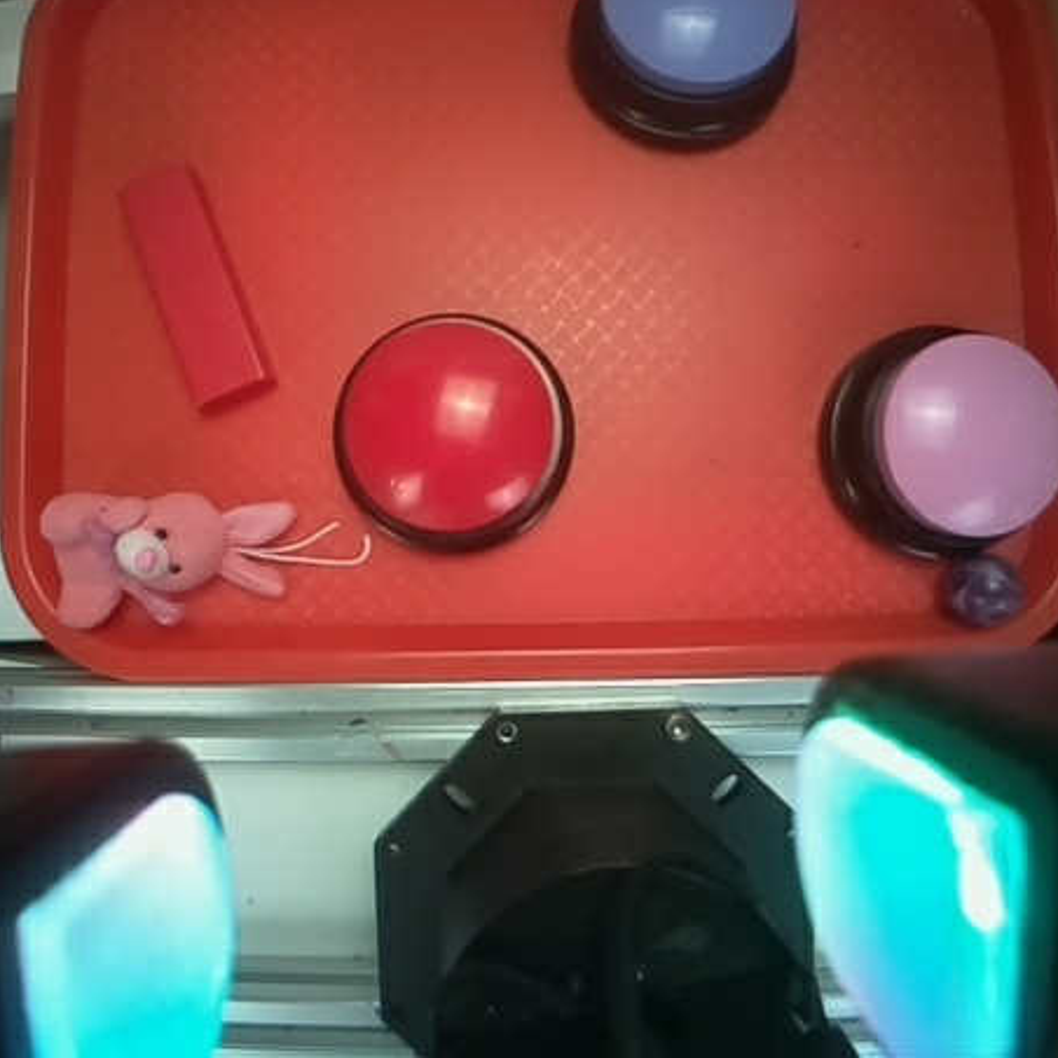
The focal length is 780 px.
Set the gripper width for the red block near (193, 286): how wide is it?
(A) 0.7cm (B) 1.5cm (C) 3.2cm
C

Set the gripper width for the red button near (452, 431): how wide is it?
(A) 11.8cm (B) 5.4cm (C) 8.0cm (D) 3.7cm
C

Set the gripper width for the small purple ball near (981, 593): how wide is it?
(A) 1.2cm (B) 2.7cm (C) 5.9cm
B

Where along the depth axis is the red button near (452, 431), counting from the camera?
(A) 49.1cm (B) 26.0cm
B

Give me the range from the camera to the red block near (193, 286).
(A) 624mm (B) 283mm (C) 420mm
B

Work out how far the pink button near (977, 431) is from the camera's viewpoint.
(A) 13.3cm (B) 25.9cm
B

